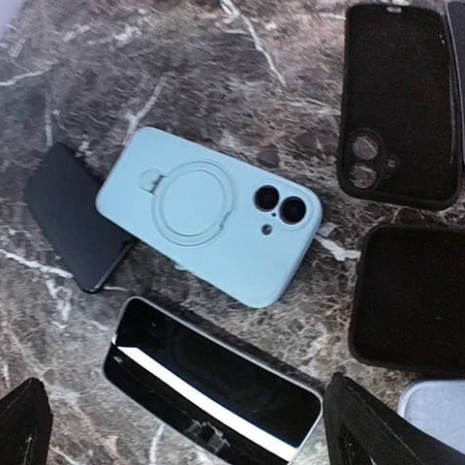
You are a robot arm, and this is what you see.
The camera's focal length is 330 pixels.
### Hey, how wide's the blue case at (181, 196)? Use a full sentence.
The width of the blue case at (181, 196) is 75 millimetres.

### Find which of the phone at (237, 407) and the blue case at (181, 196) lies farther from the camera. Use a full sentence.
Looking at the phone at (237, 407) and the blue case at (181, 196), the one further back is the blue case.

